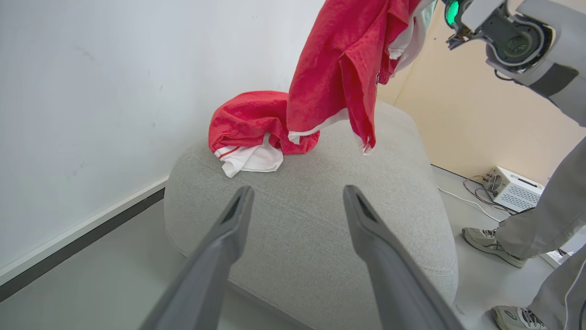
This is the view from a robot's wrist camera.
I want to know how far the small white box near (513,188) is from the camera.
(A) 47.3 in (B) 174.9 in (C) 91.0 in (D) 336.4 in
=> A
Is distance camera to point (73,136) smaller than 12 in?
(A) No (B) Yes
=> A
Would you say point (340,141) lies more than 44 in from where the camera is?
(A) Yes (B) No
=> B
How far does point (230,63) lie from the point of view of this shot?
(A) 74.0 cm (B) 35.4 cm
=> A
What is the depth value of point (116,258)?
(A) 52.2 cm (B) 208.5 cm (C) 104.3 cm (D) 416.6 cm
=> A
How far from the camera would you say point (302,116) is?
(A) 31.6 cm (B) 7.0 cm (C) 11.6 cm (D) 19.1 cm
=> A
